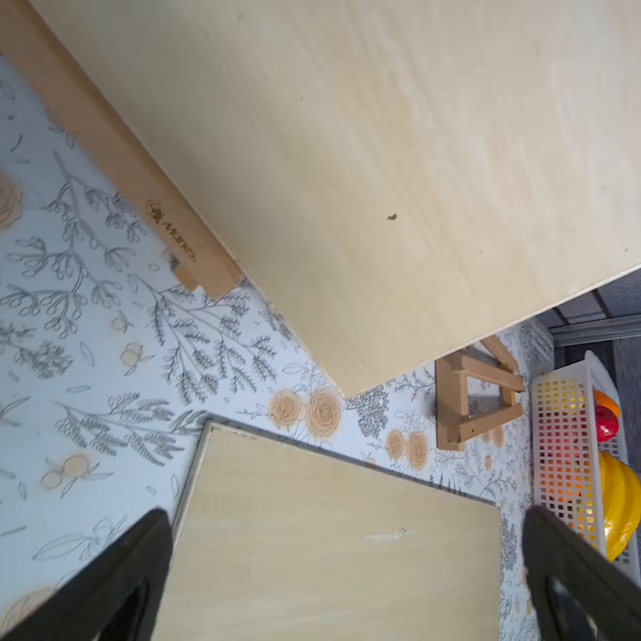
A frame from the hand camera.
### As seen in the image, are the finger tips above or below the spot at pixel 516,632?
above

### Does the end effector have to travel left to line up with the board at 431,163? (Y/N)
N

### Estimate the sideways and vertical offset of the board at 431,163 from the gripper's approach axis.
45 mm right and 71 mm up

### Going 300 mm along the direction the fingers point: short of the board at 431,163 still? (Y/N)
N

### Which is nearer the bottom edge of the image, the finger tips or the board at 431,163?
the finger tips

